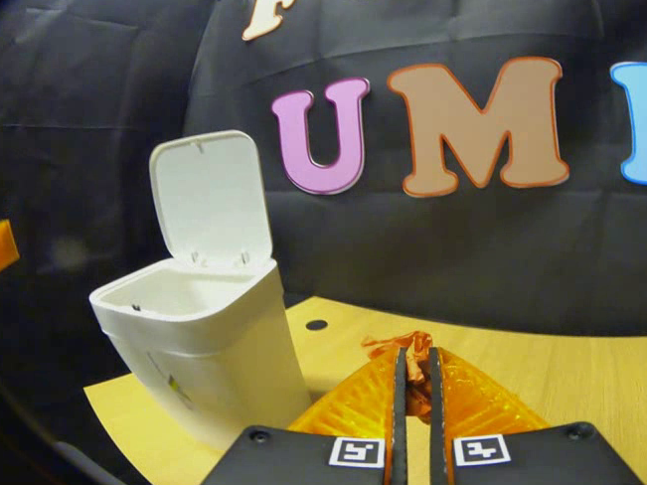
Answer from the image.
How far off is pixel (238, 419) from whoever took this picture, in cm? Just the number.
28.3
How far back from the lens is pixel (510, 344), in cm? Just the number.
51.8
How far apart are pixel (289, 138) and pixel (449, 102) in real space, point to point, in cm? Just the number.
43.3
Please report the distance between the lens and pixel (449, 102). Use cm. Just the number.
57.6
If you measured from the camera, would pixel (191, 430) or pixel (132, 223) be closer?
pixel (191, 430)
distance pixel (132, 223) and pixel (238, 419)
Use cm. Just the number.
97.6
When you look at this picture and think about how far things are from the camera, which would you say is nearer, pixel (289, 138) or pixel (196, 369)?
pixel (196, 369)
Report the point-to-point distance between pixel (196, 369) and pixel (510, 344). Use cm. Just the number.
54.2
